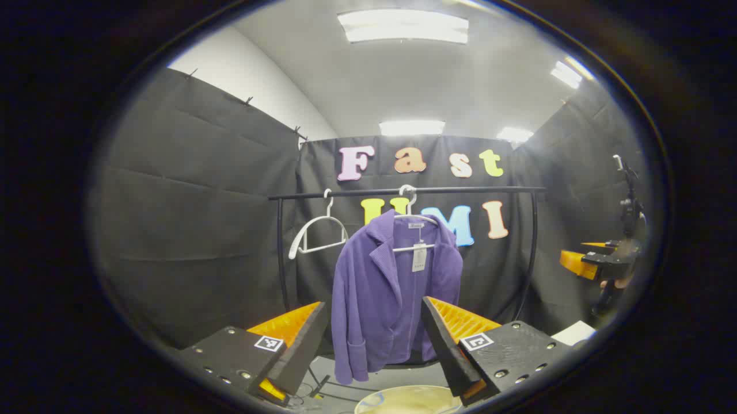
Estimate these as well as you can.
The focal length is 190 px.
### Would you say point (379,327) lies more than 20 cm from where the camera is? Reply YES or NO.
YES

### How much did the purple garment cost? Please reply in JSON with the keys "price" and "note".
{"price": null, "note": "The photo can't tell me what it cost."}

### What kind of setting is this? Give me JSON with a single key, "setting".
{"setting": "an indoor space enclosed by dark cloth, with bright ceiling lights"}

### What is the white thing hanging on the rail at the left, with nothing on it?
An empty clothes hanger

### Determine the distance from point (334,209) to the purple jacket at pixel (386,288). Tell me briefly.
97.7 cm

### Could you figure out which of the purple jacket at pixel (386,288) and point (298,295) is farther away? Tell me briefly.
Farther: point (298,295)

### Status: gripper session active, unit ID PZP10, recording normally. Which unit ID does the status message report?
The status message reports unit ID PZP10.

